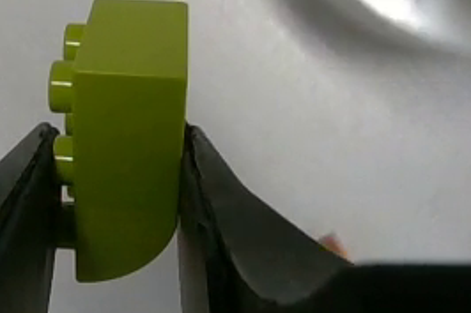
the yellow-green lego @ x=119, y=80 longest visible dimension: 0.054m
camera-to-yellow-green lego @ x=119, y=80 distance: 0.117m
